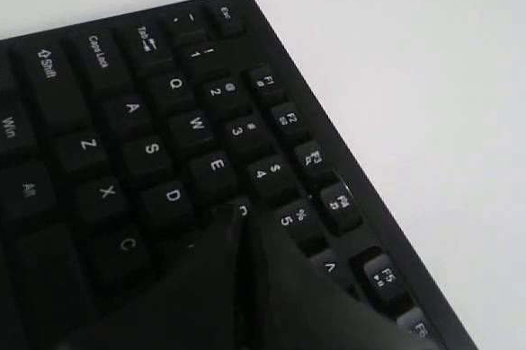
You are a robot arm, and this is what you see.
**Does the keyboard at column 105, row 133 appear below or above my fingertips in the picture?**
Above

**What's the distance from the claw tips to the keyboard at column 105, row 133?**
About 7.0 cm

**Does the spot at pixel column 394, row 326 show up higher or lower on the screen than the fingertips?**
Lower

